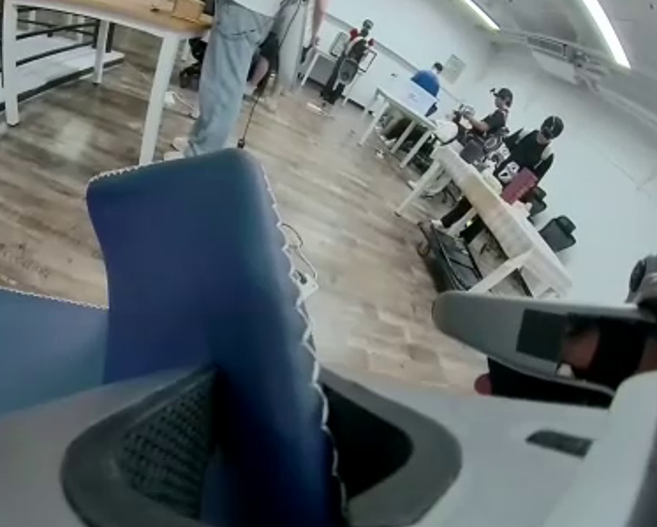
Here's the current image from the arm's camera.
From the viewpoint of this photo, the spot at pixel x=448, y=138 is 4.1 m away.
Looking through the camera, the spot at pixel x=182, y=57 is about 2.3 m away.
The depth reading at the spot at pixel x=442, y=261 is 2.0 m.
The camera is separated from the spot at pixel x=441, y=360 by 1.6 m.
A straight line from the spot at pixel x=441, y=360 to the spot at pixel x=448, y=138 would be 3.8 m long.
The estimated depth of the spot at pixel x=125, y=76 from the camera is 1.5 m.
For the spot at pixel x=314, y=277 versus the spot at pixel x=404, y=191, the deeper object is the spot at pixel x=404, y=191.
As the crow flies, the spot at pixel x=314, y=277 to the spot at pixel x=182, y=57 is 3.1 m.
